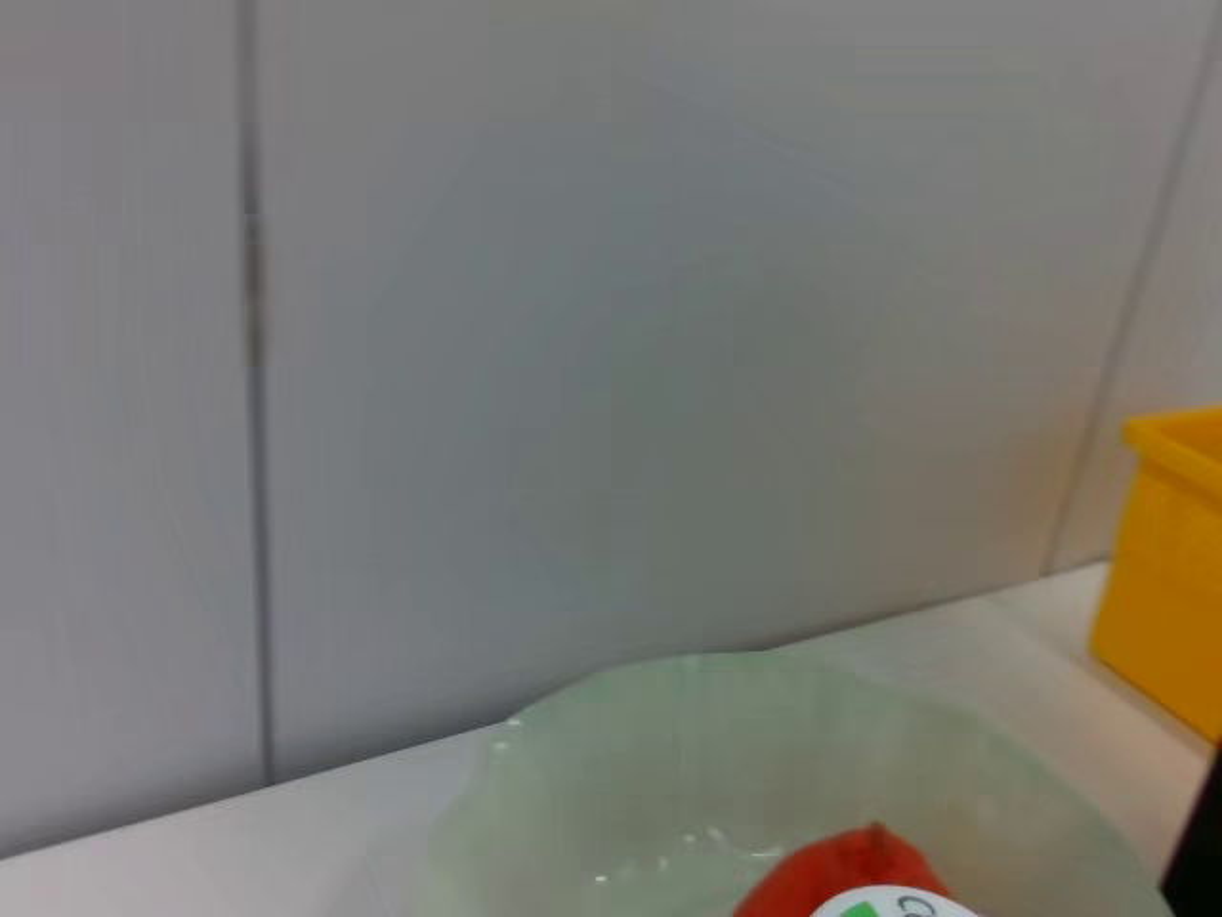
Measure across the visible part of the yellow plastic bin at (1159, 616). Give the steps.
Real size: about 12.2 cm
Edges: (1157, 415), (1157, 700)
Apparent size = 700 - 415 = 285 px
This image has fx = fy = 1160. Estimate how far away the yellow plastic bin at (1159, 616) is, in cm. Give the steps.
Distance = focal length * real size / apparent size = 1160 * 12.2 / 285 = 49.7 cm
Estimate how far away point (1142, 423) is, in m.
0.484
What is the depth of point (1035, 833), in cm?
37.3
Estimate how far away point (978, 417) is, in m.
0.531
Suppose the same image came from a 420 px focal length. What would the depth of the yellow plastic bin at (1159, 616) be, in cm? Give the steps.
Distance = focal length * real size / apparent size = 420 * 12.2 / 285 = 18.0 cm
